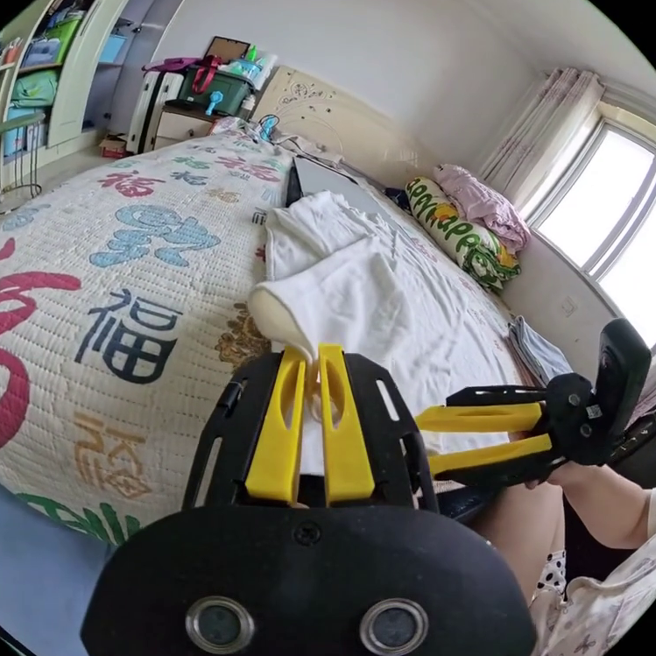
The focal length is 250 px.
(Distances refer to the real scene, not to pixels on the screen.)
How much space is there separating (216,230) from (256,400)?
0.38 m

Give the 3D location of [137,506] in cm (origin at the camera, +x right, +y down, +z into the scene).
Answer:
(-16.3, 15.2, 13.5)

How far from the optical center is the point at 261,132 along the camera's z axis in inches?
57.58

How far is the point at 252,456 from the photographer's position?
6.7 centimetres

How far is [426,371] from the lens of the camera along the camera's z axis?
36.1cm

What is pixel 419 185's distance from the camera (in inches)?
77.56

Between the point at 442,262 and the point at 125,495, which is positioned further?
the point at 442,262

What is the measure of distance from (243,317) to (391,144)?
2643mm

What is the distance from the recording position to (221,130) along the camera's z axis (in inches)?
52.03

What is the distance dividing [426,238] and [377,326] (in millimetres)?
1464

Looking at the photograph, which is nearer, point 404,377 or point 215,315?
point 215,315

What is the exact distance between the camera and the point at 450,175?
1723 mm

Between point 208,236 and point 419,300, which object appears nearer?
point 208,236

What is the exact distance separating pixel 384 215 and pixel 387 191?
1385 mm

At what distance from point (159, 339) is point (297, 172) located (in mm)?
1025

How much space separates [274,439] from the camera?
0.07m

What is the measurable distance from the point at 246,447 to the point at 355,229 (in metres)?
0.62

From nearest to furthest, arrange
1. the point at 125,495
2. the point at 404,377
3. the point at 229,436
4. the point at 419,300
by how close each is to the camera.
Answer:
1. the point at 229,436
2. the point at 125,495
3. the point at 404,377
4. the point at 419,300

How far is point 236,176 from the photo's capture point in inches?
23.78

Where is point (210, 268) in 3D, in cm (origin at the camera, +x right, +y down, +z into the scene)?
(-15.6, -8.1, 30.2)

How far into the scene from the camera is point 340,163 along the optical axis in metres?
1.92

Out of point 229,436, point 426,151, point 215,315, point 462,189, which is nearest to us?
point 229,436

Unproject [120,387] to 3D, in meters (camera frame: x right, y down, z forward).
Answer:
(-0.164, 0.045, 0.148)
